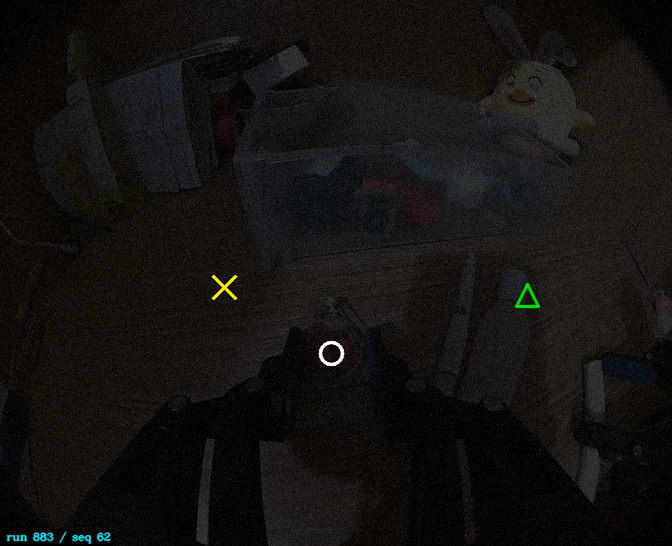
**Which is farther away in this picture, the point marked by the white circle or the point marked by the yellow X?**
The point marked by the yellow X

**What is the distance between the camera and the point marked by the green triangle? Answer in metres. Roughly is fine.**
0.15 m

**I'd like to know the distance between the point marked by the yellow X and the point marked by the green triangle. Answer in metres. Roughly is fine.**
0.21 m

